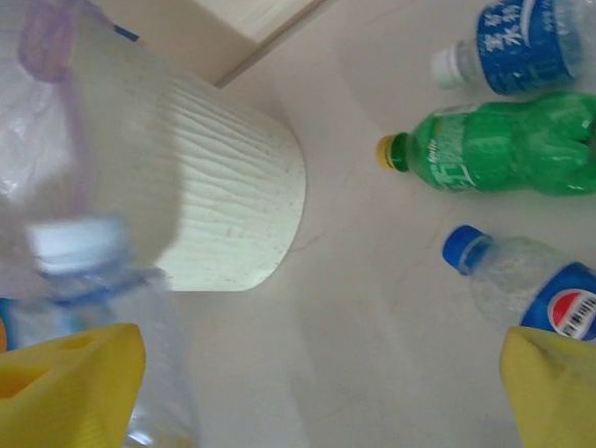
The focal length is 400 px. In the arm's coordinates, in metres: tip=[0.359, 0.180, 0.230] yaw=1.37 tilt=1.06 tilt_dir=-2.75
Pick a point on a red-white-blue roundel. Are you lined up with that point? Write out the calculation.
Red-white-blue roundel: at (565, 309)
Where the gripper would land if it went straight down: (574, 346)
Offset right in the picture ~ 0.013 m (measured parallel to the ground, though from here the point appears left of the landing spot)
Offset up in the picture ~ 0.017 m
Picture right, in the arm's axes = (cos(yaw), sin(yaw)) = (cos(1.37), sin(1.37)) = (0.199, 0.980)
Picture up, in the arm's axes = (-sin(yaw), cos(yaw)) = (-0.980, 0.199)
Move = offset right * picture right + offset up * picture up = 0.013 * (0.199, 0.980) + 0.017 * (-0.980, 0.199) = (-0.014, 0.016) m
New position = tip + move = (0.359, 0.180) + (-0.014, 0.016) = (0.345, 0.196) m
Length of the move = sqrt((-0.014)**2 + 0.016**2) = 0.021 m
Lined up (within 0.02 m)? 0.021 >= 0.02, so no
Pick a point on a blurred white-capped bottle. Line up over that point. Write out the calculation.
Blurred white-capped bottle: at (78, 253)
Where the gripper would land if it went straight down: (574, 346)
Offset right in the picture ~ -0.108 m
Offset up in the picture ~ 0.033 m
Picture right, in the arm's axes = (cos(yaw), sin(yaw)) = (cos(1.37), sin(1.37)) = (0.199, 0.980)
Picture up, in the arm's axes = (-sin(yaw), cos(yaw)) = (-0.980, 0.199)
Move = offset right * picture right + offset up * picture up = -0.108 * (0.199, 0.980) + 0.033 * (-0.980, 0.199) = (-0.054, -0.099) m
New position = tip + move = (0.359, 0.180) + (-0.054, -0.099) = (0.305, 0.081) m
Length of the move = sqrt((-0.054)**2 + (-0.099)**2) = 0.113 m
Already lined up (within 0.02 m)? 0.113 >= 0.02, so no
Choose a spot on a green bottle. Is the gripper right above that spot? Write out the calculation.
Green bottle: at (504, 151)
Where the gripper would land if it went straight down: (574, 346)
Offset right in the picture ~ -0.003 m
Offset up in the picture ~ 0.108 m
Picture right, in the arm's axes = (cos(yaw), sin(yaw)) = (cos(1.37), sin(1.37)) = (0.199, 0.980)
Picture up, in the arm's axes = (-sin(yaw), cos(yaw)) = (-0.980, 0.199)
Move = offset right * picture right + offset up * picture up = -0.003 * (0.199, 0.980) + 0.108 * (-0.980, 0.199) = (-0.106, 0.019) m
New position = tip + move = (0.359, 0.180) + (-0.106, 0.019) = (0.253, 0.199) m
Length of the move = sqrt((-0.106)**2 + 0.019**2) = 0.108 m
Lined up (within 0.02 m)? 0.108 >= 0.02, so no
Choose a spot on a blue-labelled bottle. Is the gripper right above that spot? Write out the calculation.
Blue-labelled bottle: at (524, 38)
Where the gripper would land if it went straight down: (574, 346)
Offset right in the picture ~ 0.021 m (measured parallel to the ground, though from here the point appears left of the landing spot)
Offset up in the picture ~ 0.174 m
Picture right, in the arm's axes = (cos(yaw), sin(yaw)) = (cos(1.37), sin(1.37)) = (0.199, 0.980)
Picture up, in the arm's axes = (-sin(yaw), cos(yaw)) = (-0.980, 0.199)
Move = offset right * picture right + offset up * picture up = 0.021 * (0.199, 0.980) + 0.174 * (-0.980, 0.199) = (-0.166, 0.055) m
New position = tip + move = (0.359, 0.180) + (-0.166, 0.055) = (0.193, 0.235) m
Length of the move = sqrt((-0.166)**2 + 0.055**2) = 0.175 m
Lined up (within 0.02 m)? 0.175 >= 0.02, so no
